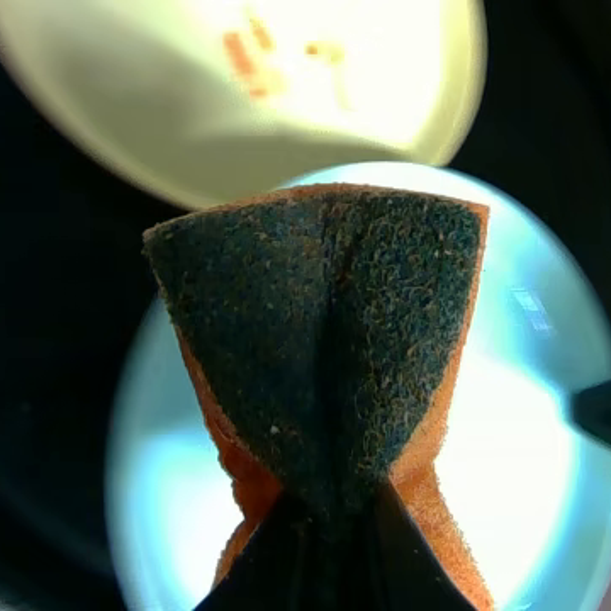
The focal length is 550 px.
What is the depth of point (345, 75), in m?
0.223
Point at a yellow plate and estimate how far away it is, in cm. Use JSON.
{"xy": [219, 95], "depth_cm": 20.1}
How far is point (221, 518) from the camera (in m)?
0.179
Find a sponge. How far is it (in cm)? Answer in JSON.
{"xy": [318, 277], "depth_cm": 8.7}
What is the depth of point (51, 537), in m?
0.163
